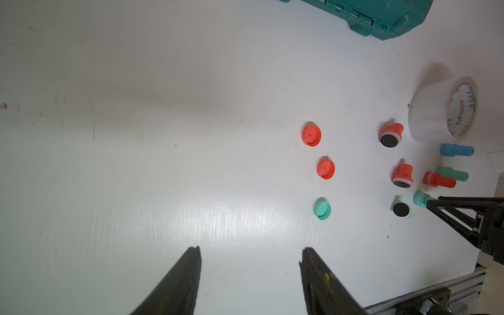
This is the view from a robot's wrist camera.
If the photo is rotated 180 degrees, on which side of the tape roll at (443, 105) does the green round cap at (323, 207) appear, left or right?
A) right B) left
A)
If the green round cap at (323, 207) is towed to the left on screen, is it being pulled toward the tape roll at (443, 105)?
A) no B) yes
A)
